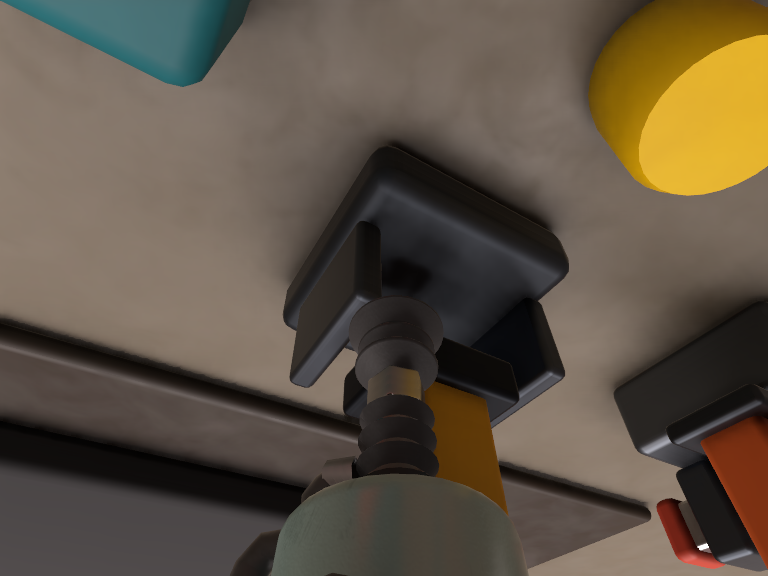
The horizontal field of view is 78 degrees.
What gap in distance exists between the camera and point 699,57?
124 mm

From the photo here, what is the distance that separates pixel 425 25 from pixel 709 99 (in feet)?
0.285

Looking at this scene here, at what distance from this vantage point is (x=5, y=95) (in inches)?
6.57

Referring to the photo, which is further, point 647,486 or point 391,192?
point 647,486

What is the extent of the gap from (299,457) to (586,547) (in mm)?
373

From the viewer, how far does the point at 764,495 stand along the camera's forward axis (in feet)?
0.610

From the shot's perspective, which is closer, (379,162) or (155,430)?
(379,162)

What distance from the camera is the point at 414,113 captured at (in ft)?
0.570

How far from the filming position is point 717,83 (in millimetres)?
128

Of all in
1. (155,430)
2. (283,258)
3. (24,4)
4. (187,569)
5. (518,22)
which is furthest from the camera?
(187,569)

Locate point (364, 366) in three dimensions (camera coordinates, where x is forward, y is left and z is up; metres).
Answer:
(0.111, 0.005, -0.019)

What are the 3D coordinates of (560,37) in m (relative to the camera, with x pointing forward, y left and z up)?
(0.156, -0.059, 0.083)

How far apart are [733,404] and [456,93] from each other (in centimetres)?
17.4

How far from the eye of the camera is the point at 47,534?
34.2 centimetres

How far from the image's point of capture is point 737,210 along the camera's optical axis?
206 mm

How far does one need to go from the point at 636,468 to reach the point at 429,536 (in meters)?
0.393

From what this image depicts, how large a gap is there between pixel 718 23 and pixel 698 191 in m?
0.049

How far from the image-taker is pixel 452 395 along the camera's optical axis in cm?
15.4

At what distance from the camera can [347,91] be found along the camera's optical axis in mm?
168

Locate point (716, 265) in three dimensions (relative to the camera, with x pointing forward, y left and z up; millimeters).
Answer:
(228, -161, 11)

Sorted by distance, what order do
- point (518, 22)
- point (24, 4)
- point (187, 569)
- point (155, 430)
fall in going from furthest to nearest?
point (187, 569)
point (155, 430)
point (518, 22)
point (24, 4)

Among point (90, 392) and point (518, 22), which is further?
point (90, 392)
